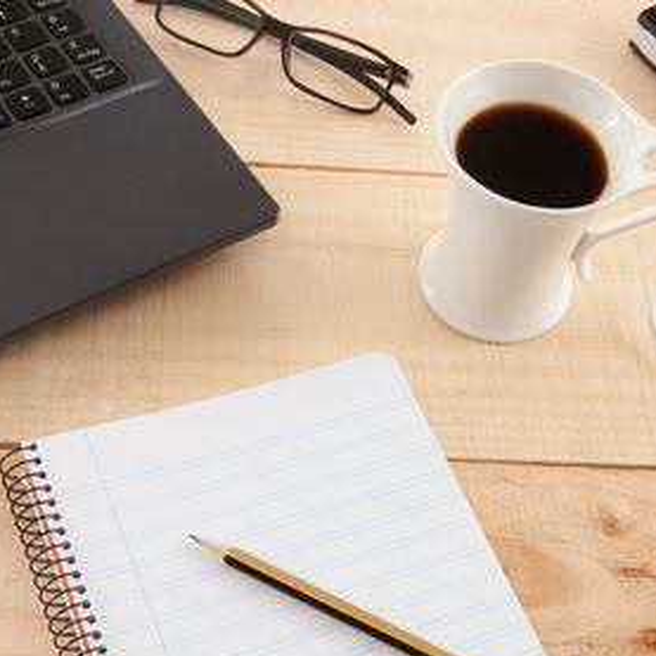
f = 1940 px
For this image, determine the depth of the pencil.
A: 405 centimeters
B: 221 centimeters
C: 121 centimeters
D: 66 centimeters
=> D
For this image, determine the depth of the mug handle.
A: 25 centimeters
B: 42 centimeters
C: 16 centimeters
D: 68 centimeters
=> D
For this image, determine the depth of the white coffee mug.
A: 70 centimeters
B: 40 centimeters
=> A
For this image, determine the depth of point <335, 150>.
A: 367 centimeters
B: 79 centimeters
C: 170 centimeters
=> B
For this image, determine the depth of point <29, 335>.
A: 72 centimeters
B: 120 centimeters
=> A
